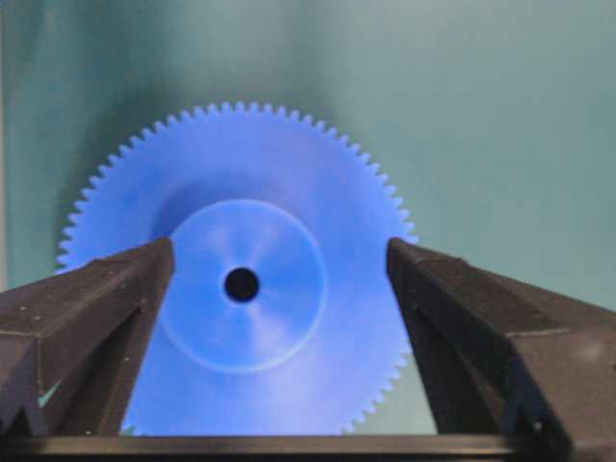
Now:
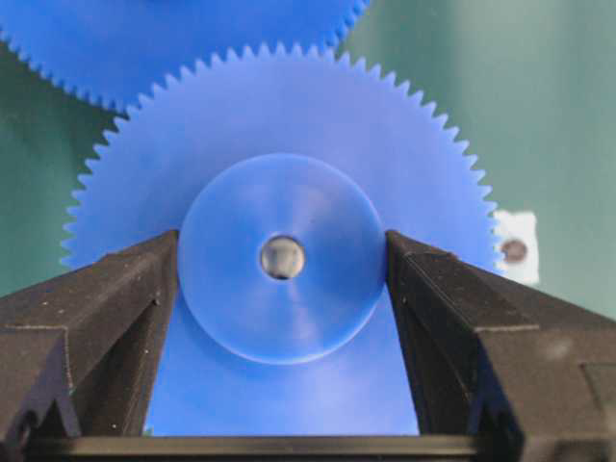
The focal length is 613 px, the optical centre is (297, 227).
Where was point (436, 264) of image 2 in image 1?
on the gripper
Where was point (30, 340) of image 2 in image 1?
on the gripper
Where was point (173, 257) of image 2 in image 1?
moved
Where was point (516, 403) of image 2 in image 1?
on the gripper
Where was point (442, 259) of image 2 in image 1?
on the gripper
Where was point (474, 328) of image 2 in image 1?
on the gripper
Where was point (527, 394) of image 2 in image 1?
on the gripper
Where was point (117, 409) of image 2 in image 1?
on the gripper
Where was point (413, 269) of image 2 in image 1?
on the gripper
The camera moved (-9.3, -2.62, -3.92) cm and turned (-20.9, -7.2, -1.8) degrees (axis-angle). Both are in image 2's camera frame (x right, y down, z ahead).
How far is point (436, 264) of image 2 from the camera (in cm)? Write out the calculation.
Same point in image 1: it moves with the camera, so can't triangulate
Depth by eye ≈ 12.2 cm
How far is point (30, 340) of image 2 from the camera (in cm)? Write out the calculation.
Same point in image 1: it moves with the camera, so can't triangulate
Depth by eye ≈ 8.4 cm
